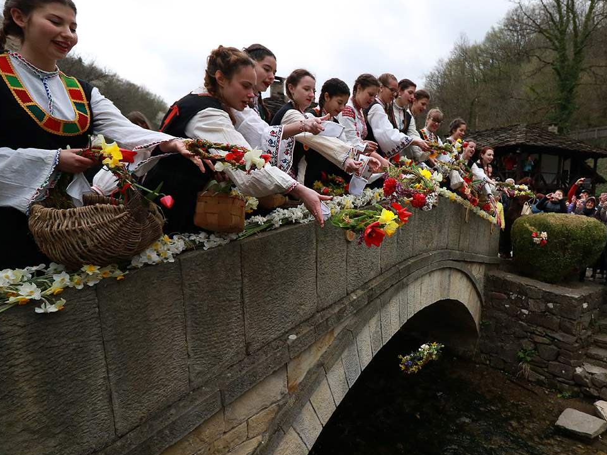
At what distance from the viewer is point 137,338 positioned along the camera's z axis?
67.5 inches

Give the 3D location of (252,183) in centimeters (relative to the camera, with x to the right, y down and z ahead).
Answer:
(-25, -22, 191)

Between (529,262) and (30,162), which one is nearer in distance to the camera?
(30,162)

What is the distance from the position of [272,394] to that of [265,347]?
37 cm

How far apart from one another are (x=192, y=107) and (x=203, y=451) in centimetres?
185

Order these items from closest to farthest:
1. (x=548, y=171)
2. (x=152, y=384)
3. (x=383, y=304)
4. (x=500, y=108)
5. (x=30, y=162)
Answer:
(x=30, y=162)
(x=152, y=384)
(x=383, y=304)
(x=548, y=171)
(x=500, y=108)

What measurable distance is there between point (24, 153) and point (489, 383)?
8259 mm

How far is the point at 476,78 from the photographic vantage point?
27008mm

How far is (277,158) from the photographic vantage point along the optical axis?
8.14 ft

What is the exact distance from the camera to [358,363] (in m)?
3.51

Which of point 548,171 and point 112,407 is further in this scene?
point 548,171

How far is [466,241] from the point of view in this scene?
20.7 ft

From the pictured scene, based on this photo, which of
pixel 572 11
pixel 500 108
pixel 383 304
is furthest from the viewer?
pixel 500 108

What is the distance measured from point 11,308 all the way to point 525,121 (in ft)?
87.4

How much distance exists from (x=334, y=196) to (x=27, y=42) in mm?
2219

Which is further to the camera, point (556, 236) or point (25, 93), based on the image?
point (556, 236)

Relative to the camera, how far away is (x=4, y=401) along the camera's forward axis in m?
1.33

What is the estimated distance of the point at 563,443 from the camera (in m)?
5.81

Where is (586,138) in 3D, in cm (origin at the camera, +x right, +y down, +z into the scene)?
(1681, -528, 2233)

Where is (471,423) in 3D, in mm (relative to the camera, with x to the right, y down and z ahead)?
(2825, 3293, 6294)

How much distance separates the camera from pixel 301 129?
8.25 ft

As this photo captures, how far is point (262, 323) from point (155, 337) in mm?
752

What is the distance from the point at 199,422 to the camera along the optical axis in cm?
200
